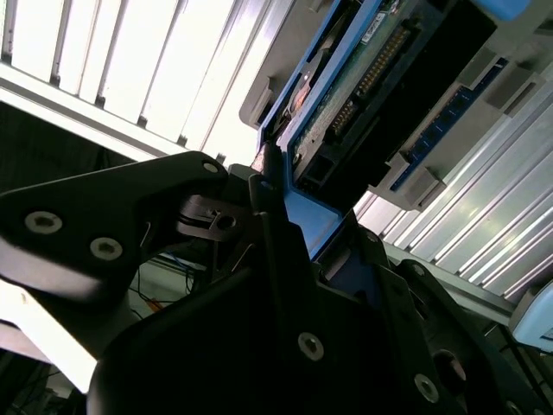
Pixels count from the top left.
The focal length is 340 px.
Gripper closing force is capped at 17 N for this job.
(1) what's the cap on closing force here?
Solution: The closing force is capped at 17 N.
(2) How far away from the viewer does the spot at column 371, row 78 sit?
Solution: About 11.6 cm.
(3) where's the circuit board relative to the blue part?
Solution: The circuit board is right next to the blue frame-like part.
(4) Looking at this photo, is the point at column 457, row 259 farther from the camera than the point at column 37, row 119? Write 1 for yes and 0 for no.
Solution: 0
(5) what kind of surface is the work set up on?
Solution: It's a silvery metal surface with long parallel grooves.
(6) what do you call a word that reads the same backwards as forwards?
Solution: a palindrome
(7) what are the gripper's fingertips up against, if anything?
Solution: looks like the blue frame-like part
